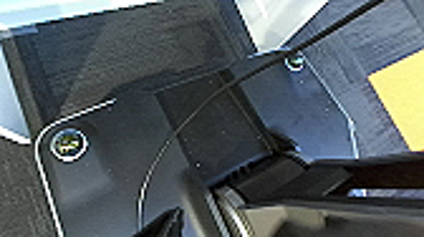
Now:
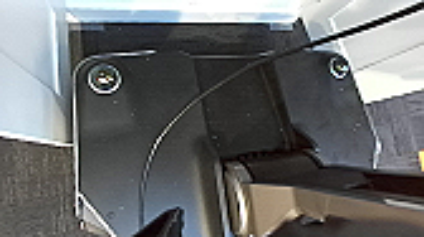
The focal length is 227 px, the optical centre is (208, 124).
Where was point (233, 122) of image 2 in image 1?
[212, 144]
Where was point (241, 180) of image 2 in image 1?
[234, 206]
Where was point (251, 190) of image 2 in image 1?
[247, 215]
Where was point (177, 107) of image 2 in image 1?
[155, 147]
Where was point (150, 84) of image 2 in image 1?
[118, 134]
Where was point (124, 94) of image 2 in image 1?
[95, 153]
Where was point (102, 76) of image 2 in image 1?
[66, 144]
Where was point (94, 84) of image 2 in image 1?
[60, 153]
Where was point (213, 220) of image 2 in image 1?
out of view
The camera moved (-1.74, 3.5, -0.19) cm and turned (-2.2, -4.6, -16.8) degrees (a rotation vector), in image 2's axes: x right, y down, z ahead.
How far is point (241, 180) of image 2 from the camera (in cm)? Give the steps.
Match in image 1: (234, 206)
Lens distortion: small
With the camera's turn undone = (234, 206) rotated by (2.2, 4.6, 16.8) degrees = (228, 204)
Disparity in y = 204 − 180 = 24 px
Pixels from centre = 204 − 124 = 80 px
Depth = (focal length × move down − pixels from centre × move ahead) / disparity = (227 × 3.5 − 80 × (-0.19)) / 24 = (794.5 − (-15.2)) / 24 = 809.7 / 24 = 33.7 cm
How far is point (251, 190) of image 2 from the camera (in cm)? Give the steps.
Match in image 1: (247, 215)
Lens distortion: small
With the camera's turn undone = (247, 215) rotated by (2.2, 4.6, 16.8) degrees = (238, 216)
Disparity in y = 216 − 190 = 26 px
Pixels from centre = 216 − 124 = 92 px
Depth = (focal length × move down − pixels from centre × move ahead) / disparity = (227 × 3.5 − 92 × (-0.19)) / 26 = (794.5 − (-17.48)) / 26 = 811.98 / 26 = 31.2 cm
